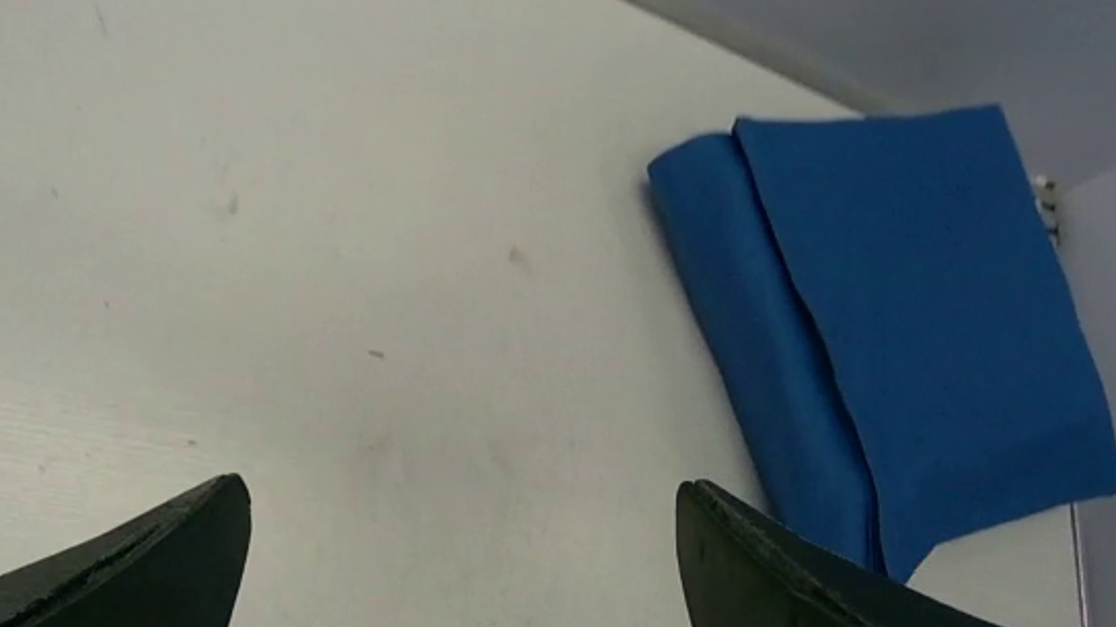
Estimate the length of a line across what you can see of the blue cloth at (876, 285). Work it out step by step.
Physical size ~ 34.0 cm
Edges: (813, 123), (972, 529)
Size in pixels = sqrt((972 - 813)**2 + (529 - 123)**2) = 436 px
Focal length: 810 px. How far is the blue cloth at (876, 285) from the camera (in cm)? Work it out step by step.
Depth = focal length * physical size / size in pixels = 810 * 34.0 / 436 = 63.2 cm
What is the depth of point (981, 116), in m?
0.706
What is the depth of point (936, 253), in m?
0.652
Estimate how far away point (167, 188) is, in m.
0.465
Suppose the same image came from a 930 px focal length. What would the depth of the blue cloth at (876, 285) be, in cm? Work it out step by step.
Depth = focal length * physical size / size in pixels = 930 * 34.0 / 436 = 72.5 cm
